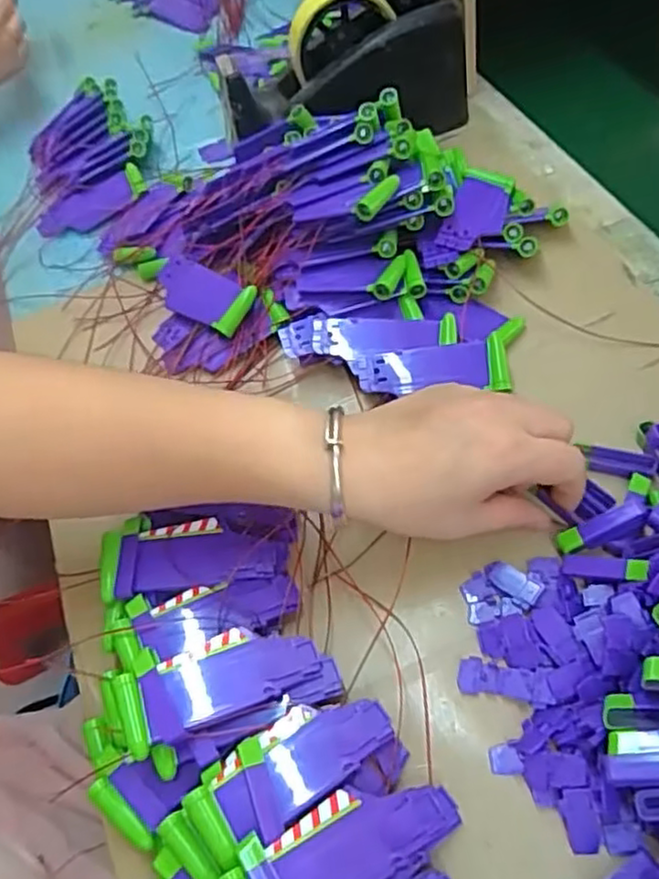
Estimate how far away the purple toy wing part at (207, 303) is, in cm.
47.0
